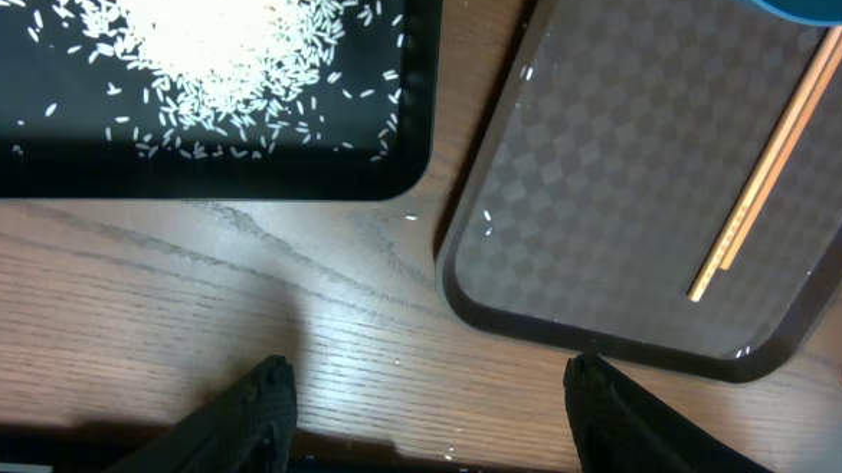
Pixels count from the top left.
Looking down from my wrist, is the black tray located at column 22, row 75 off to my left? Answer yes or no.
Yes
What is the projected distance from the fingertips to the black tray located at column 22, row 75 along the approach direction (millimeters)?
139 mm
